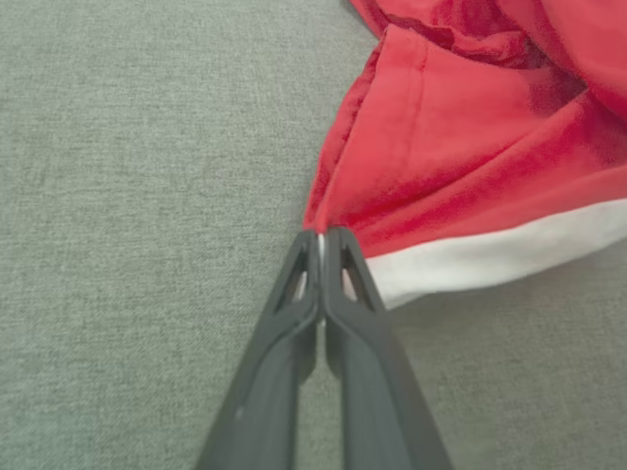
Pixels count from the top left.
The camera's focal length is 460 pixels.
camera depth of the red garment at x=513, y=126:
18.6 centimeters
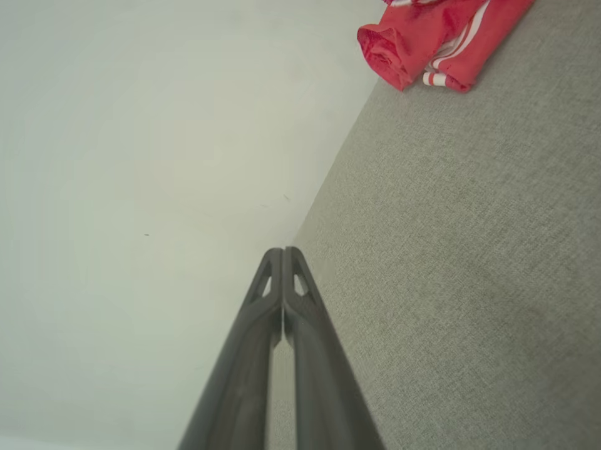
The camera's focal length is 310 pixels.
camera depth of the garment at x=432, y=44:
25.6 centimeters
